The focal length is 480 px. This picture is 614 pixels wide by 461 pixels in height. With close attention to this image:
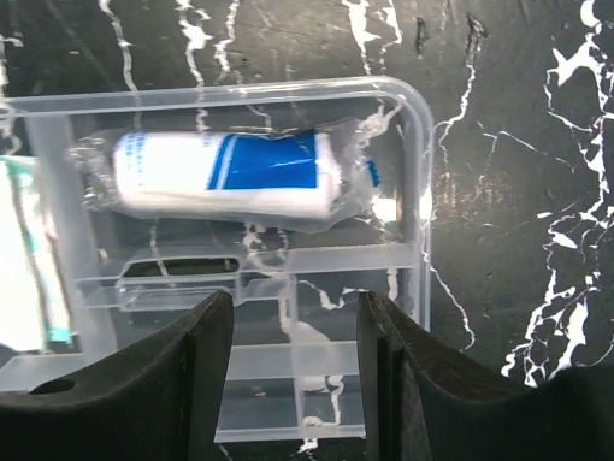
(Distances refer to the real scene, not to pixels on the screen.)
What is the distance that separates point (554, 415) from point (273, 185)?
0.471 ft

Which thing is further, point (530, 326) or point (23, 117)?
point (530, 326)

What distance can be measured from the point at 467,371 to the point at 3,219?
19.3cm

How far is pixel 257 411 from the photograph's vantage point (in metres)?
0.242

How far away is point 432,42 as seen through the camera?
7.50 inches

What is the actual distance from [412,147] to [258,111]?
2.63 inches

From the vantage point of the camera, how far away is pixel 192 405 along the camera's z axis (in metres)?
0.093

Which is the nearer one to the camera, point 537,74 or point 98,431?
point 98,431

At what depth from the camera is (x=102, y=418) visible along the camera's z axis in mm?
54

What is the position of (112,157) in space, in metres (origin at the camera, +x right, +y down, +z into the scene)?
(-0.074, -0.028, 0.183)

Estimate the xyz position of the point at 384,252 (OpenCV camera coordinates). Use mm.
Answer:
(36, 10, 216)

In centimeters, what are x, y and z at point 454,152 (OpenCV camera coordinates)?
(6.3, -3.4, 20.3)

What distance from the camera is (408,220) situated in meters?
0.212

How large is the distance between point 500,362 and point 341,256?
0.099 m

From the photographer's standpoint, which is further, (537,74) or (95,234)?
(95,234)

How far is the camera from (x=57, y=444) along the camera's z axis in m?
0.049

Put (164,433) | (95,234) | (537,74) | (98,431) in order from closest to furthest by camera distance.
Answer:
(98,431), (164,433), (537,74), (95,234)

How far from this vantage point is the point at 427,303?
22.3 cm

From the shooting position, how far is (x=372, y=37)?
19.0cm

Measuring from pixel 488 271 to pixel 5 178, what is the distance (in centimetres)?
21.0

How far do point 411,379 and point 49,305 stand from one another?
0.185 m

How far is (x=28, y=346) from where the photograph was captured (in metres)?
0.212

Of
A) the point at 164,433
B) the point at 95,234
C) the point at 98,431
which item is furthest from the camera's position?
the point at 95,234
